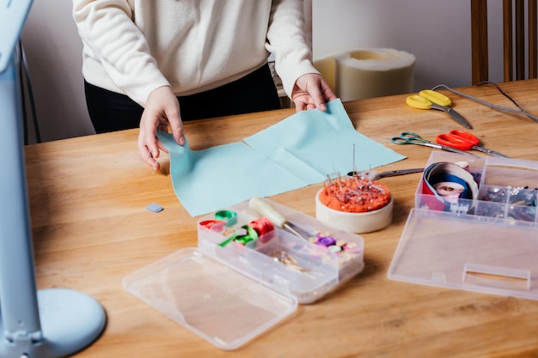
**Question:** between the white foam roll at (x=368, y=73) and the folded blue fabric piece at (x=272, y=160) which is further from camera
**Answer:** It would be the white foam roll.

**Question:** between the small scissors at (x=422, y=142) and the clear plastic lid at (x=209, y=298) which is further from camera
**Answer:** It would be the small scissors.

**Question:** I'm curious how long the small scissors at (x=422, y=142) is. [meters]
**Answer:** Best guess, 0.13 m.

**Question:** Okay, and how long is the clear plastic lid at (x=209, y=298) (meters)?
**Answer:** Around 0.20 m, longest side.

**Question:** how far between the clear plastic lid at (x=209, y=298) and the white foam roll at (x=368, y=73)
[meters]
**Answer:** Approximately 1.56 m.

